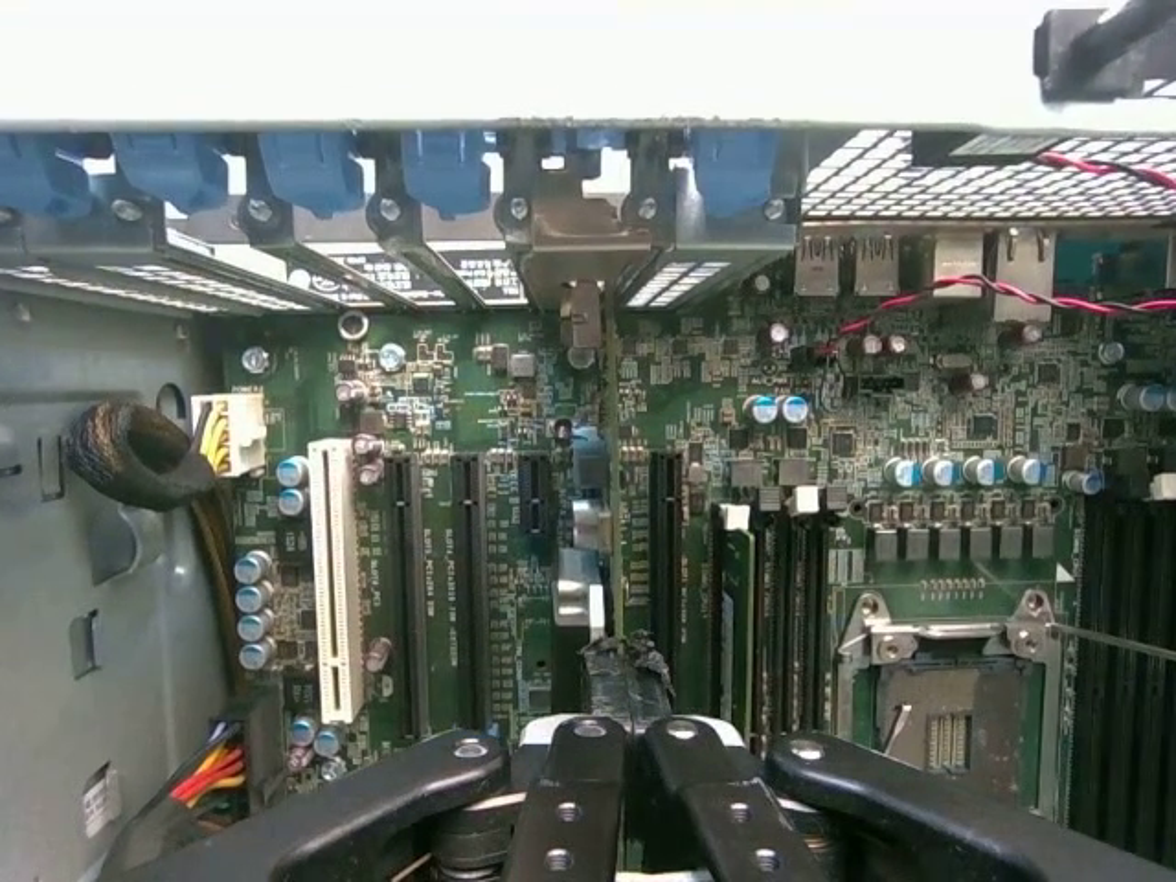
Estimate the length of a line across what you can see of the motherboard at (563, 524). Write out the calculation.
Physical span ≈ 27.4 cm
Edge pixels: (236, 513), (1083, 544)
Span in pixels = √((1083 - 236)² + (544 - 513)²) = 848 px
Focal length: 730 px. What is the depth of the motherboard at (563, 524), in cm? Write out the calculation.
Depth = focal length × physical span / span in pixels = 730 × 27.4 / 848 = 23.6 cm
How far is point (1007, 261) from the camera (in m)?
0.20
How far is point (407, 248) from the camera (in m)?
0.12
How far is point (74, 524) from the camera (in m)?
0.17
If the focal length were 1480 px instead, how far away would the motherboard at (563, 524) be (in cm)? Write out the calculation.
Depth = focal length × physical span / span in pixels = 1480 × 27.4 / 848 = 47.8 cm
